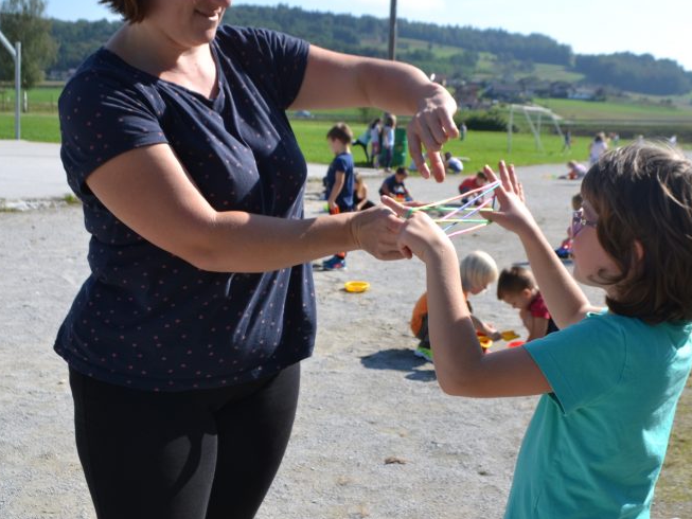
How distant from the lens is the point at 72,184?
2.14m

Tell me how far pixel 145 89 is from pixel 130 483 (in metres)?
0.92

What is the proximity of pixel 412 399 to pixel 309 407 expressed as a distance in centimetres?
70

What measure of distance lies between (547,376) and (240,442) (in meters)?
0.88

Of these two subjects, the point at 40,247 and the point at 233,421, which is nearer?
the point at 233,421

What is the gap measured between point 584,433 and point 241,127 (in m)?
1.12

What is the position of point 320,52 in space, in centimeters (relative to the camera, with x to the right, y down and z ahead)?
(-8, -63, 268)

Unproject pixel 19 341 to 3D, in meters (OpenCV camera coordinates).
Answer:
(-2.45, 0.62, 6.86)

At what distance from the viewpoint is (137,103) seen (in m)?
2.02

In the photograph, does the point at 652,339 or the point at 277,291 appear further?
the point at 277,291

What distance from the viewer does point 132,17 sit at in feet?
7.09

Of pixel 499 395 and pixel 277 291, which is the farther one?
pixel 277 291

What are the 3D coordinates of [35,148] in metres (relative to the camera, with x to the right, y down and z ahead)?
(-9.29, -3.34, 27.17)

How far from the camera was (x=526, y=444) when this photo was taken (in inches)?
86.7

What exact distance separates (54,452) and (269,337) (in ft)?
9.74

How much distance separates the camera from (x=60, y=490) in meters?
4.35

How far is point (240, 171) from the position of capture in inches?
84.8

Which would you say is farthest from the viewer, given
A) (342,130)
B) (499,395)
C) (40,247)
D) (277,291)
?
(342,130)

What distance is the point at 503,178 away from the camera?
2.44 meters

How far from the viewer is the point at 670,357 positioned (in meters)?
1.97

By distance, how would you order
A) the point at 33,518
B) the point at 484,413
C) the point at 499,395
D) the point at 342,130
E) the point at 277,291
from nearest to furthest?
the point at 499,395 → the point at 277,291 → the point at 33,518 → the point at 484,413 → the point at 342,130

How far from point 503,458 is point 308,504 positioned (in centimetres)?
121

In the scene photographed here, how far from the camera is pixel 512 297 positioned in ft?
20.5
